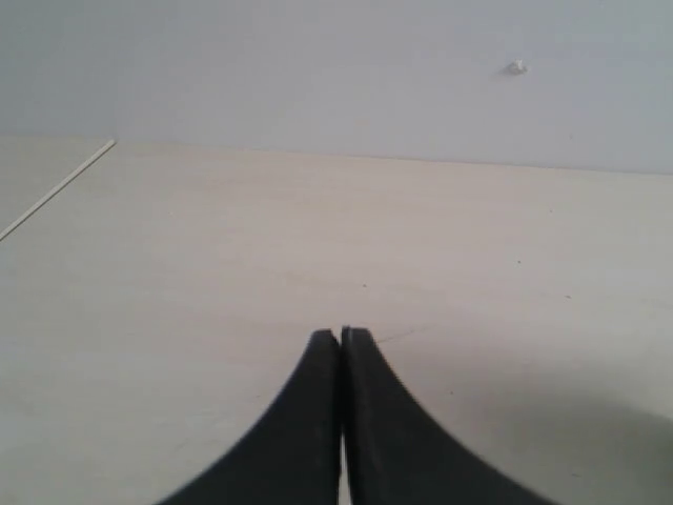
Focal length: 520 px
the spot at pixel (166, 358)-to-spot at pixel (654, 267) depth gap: 111 millimeters
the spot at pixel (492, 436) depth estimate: 324 millimeters
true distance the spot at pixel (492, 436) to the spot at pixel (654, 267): 270 millimeters
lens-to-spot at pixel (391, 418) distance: 79 millimeters
